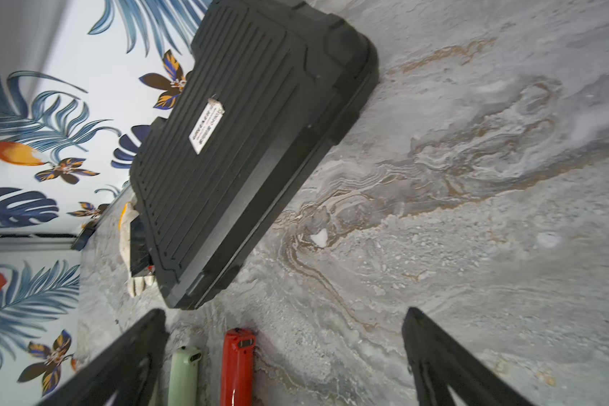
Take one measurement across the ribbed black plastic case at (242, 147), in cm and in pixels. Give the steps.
Real size ≈ 35.4 cm
Opposite edges: (166, 303), (311, 7)
Size in pixels = √((311 - 166)² + (303 - 7)²) = 330 px
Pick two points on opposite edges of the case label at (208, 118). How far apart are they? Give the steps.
Real size ≈ 6.6 cm
Opposite edges: (193, 148), (218, 101)
Size in pixels = √((218 - 193)² + (148 - 101)²) = 53 px
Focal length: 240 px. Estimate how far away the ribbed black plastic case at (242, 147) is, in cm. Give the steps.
Distance = focal length × real size / size in pixels = 240 × 35.4 / 330 = 25.7 cm
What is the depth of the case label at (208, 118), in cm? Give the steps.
Distance = focal length × real size / size in pixels = 240 × 6.6 / 53 = 29.9 cm
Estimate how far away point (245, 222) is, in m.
0.264
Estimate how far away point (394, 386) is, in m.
0.208
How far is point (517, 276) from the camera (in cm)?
17.4
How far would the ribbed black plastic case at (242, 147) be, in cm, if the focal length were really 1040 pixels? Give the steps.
Distance = focal length × real size / size in pixels = 1040 × 35.4 / 330 = 111.6 cm
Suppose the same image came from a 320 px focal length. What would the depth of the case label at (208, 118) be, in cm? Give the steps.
Distance = focal length × real size / size in pixels = 320 × 6.6 / 53 = 39.8 cm
